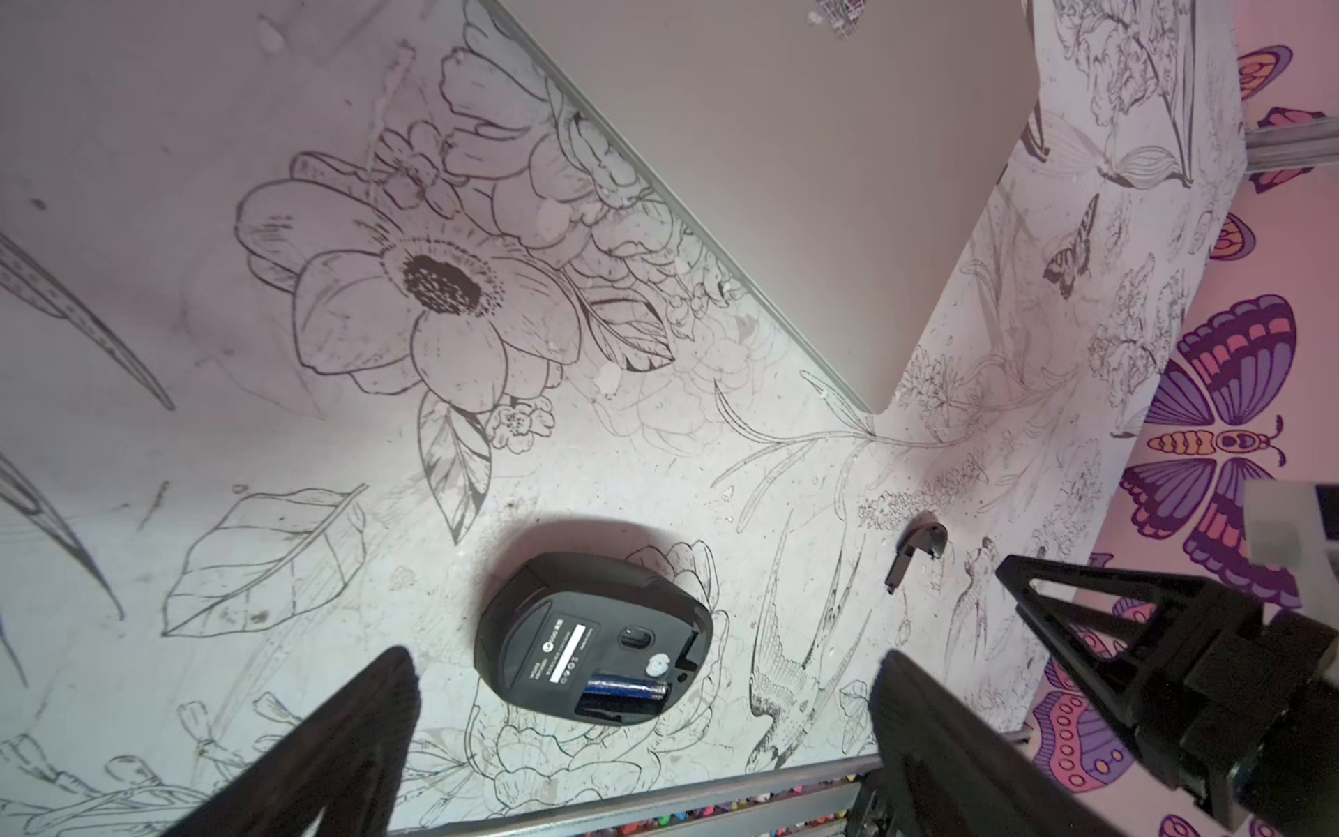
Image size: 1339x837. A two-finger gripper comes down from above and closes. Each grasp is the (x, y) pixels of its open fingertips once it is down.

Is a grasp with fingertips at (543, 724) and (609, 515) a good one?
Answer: Yes

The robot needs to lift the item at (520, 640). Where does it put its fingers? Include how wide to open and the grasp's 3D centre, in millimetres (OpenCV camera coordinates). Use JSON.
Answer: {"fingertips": [[501, 707], [686, 568]], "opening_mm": 90, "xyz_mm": [-20, 88, 199]}

